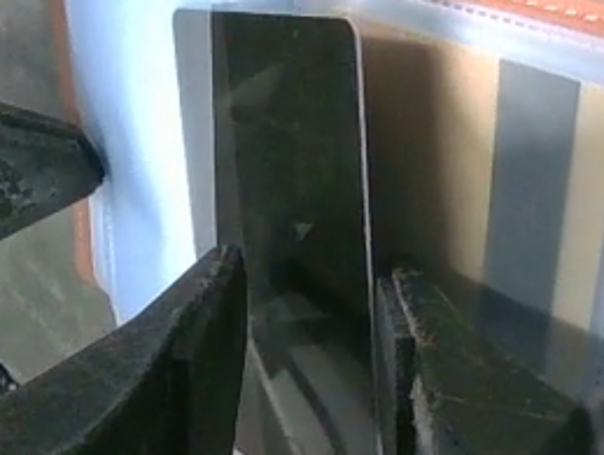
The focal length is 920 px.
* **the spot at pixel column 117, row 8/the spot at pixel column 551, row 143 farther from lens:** The spot at pixel column 117, row 8.
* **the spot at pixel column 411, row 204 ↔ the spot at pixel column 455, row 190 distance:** 1 centimetre.
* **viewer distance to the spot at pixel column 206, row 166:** 17 centimetres.
